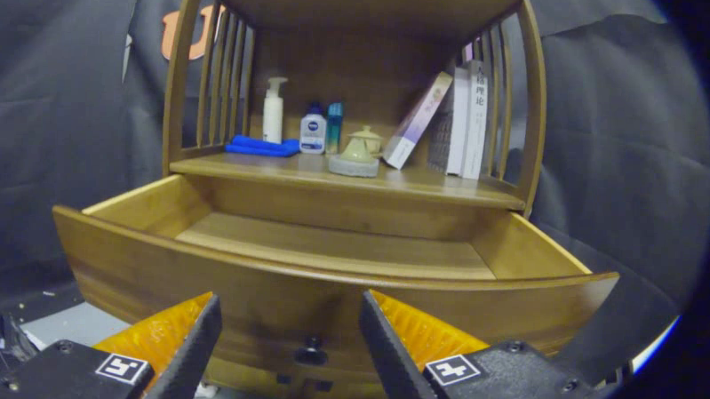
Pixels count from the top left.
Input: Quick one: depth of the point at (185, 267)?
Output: 14.4 centimetres
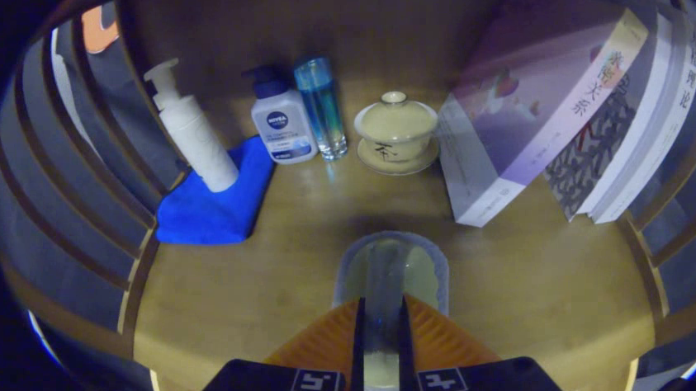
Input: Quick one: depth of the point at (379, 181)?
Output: 27.1 centimetres
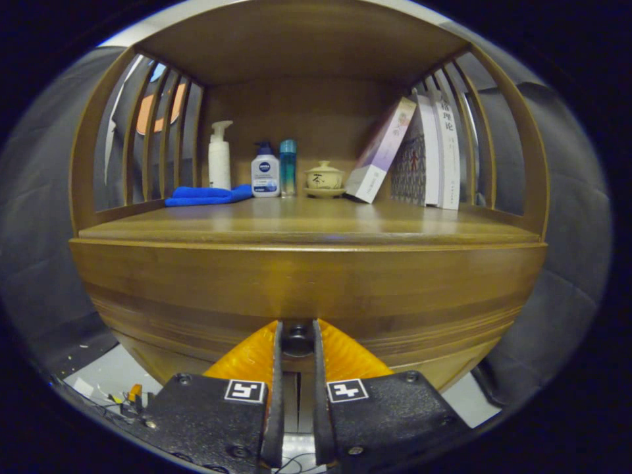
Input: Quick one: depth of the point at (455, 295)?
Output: 13.6 centimetres
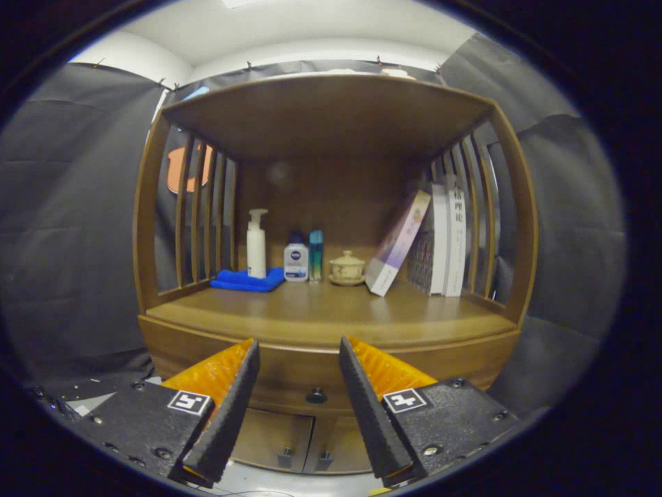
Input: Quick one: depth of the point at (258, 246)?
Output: 49.4 centimetres
